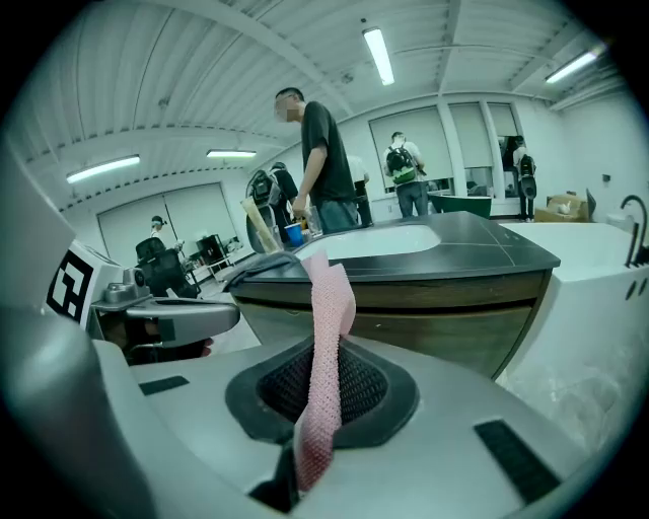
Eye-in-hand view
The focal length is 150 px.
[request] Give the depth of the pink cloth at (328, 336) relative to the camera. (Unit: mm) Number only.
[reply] 89
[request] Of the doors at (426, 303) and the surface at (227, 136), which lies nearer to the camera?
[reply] doors at (426, 303)
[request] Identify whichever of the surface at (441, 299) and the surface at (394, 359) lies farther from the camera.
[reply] surface at (441, 299)
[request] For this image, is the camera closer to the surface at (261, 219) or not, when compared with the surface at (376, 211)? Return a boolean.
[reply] True
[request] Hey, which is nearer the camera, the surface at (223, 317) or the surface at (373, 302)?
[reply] surface at (223, 317)
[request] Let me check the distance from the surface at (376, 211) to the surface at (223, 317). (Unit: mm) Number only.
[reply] 3250
